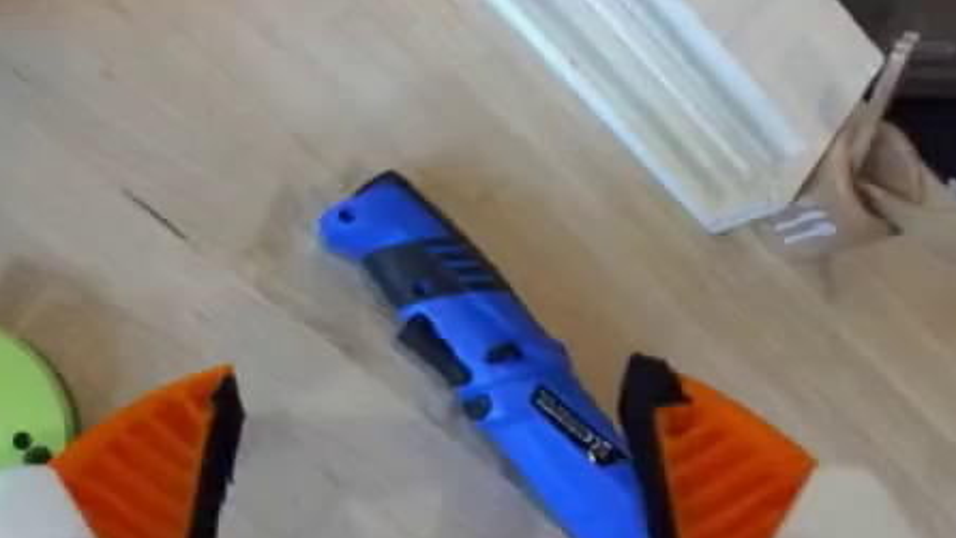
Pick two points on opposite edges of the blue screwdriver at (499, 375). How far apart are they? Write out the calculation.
Physical size ≈ 5.0 cm
Opposite edges: (462, 408), (548, 334)
Apparent size = √((548 - 462)² + (408 - 334)²) = 113 px
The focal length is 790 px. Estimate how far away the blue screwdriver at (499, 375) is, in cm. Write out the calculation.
Distance from the camera = focal length × physical size / apparent size = 790 × 5.0 / 113 = 35.0 cm
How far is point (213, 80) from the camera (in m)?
0.349
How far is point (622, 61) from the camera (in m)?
0.404
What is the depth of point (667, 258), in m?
0.429
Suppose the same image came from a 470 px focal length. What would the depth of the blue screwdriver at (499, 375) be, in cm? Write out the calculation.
Distance from the camera = focal length × physical size / apparent size = 470 × 5.0 / 113 = 20.8 cm
